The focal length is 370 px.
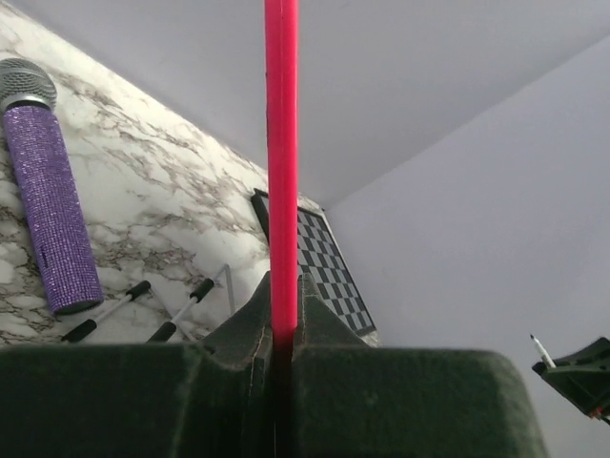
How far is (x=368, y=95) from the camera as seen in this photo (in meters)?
0.768

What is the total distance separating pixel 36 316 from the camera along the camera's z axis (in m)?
0.276

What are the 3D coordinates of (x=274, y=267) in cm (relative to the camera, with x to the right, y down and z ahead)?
(-0.7, 0.7, 8.2)

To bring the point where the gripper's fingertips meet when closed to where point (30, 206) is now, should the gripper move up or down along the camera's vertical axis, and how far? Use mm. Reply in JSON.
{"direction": "up", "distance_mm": 40}

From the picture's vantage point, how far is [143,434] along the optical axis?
29mm

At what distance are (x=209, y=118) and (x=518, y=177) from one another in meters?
0.734

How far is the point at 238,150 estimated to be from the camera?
775 mm

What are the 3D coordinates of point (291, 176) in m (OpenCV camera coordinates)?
(-0.003, -0.011, 0.073)

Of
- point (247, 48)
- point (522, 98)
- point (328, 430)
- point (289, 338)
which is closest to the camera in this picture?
point (328, 430)

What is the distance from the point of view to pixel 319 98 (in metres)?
0.730

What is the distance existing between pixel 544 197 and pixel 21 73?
978mm

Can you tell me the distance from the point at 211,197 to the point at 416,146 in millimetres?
641

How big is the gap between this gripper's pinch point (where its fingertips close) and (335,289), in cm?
64.0

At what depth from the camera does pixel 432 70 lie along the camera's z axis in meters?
0.767

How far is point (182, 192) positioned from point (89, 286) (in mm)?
261

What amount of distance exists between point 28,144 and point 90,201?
3.13 inches

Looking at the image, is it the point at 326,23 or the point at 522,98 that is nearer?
the point at 326,23

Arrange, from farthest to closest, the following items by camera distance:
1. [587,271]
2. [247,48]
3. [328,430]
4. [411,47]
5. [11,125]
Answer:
1. [587,271]
2. [411,47]
3. [247,48]
4. [11,125]
5. [328,430]

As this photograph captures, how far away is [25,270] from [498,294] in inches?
35.30

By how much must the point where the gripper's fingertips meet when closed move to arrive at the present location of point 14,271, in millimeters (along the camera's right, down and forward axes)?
(-215, 10, 130)

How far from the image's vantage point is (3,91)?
0.317m

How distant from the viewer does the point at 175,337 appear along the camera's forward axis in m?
0.378

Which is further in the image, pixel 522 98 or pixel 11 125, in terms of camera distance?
pixel 522 98

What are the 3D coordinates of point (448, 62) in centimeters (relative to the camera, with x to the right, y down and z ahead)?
(29.1, -35.3, 76.4)

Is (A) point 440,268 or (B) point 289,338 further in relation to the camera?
(A) point 440,268

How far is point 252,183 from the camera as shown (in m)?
0.754

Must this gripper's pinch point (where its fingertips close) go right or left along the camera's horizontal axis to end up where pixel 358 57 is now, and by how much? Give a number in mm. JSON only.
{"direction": "right", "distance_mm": 99}
